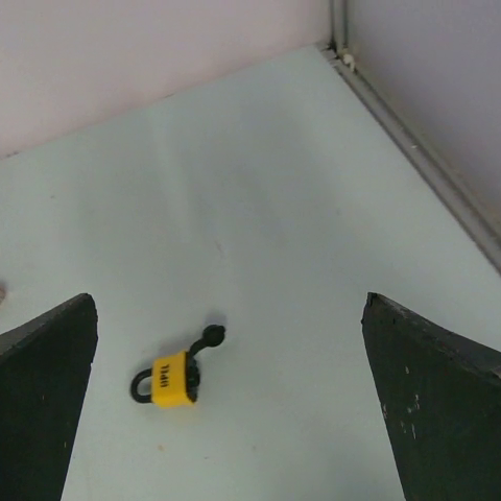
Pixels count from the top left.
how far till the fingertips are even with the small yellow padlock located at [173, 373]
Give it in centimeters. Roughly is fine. around 9cm
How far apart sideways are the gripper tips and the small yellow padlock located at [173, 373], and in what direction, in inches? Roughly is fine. 2in to the left
